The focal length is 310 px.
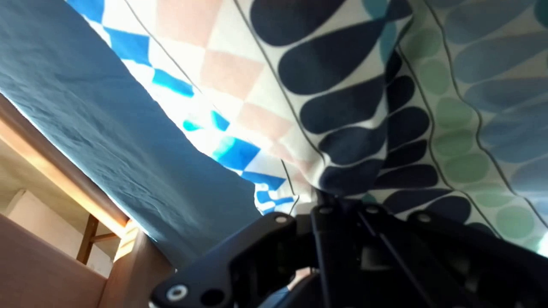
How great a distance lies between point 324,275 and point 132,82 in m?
0.221

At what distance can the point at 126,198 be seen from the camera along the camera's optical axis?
1.281ft

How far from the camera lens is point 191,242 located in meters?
0.487

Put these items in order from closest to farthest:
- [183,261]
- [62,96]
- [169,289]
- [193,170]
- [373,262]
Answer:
[169,289] → [373,262] → [62,96] → [193,170] → [183,261]

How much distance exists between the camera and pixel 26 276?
33.3 cm

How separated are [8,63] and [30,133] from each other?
145 millimetres

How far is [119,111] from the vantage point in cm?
27.0

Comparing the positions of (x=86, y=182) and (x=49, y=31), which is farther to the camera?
(x=86, y=182)

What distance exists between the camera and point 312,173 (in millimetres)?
133

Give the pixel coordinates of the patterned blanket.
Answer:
(342, 98)

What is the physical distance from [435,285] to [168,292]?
6.9cm

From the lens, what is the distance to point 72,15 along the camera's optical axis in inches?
8.03

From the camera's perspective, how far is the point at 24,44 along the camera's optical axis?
0.225 metres

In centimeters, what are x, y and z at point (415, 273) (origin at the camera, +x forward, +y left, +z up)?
(8.5, -3.7, -3.2)

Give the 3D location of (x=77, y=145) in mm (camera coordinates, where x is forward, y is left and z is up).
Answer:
(313, 198, 11)

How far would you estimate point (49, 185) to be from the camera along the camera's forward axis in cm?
151.1

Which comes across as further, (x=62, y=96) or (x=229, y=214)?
(x=229, y=214)

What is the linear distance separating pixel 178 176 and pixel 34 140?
17.9 cm
